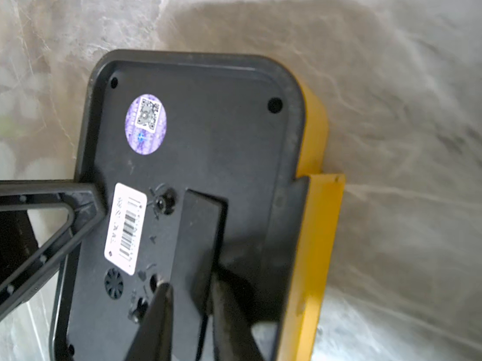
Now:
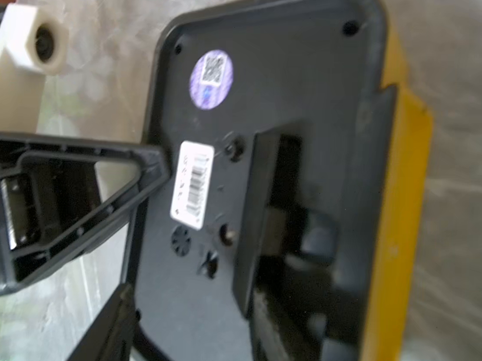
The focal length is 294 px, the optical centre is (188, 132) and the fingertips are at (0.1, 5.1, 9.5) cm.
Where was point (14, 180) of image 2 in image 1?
out of view
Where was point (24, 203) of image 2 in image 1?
out of view
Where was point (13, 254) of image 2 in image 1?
out of view
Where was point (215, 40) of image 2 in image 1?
[149, 82]
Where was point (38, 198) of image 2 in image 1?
out of view
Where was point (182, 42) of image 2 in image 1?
[117, 77]
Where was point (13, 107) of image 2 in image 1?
out of view
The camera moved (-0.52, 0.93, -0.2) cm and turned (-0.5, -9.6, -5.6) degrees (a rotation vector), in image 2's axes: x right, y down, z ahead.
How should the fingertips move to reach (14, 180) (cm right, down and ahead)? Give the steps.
In image 1: out of view, so can't triangulate
Depth by eye: about 13.1 cm
Right of the camera = (x - centre x) * depth / focal length = (14 - 188) * 13.1 / 294 = -7.8 cm
Down from the camera = (y - centre y) * depth / focal length = (180 - 132) * 13.1 / 294 = 2.1 cm
Offset = (right, down, depth) - fingertips = (-7.8, 2.1, 13.1) - (0.1, 5.1, 9.5) = (-7.9, -3.0, 3.6) cm
Between the fingers? no
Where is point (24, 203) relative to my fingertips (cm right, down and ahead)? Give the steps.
In image 1: out of view, so can't triangulate
Depth by eye: about 13.4 cm
Right of the camera: about -7.5 cm
Down from the camera: about 3.0 cm
Offset = (right, down, depth) - fingertips = (-7.5, 3.0, 13.4) - (0.1, 5.1, 9.5) = (-7.6, -2.1, 3.9) cm
Between the fingers? no
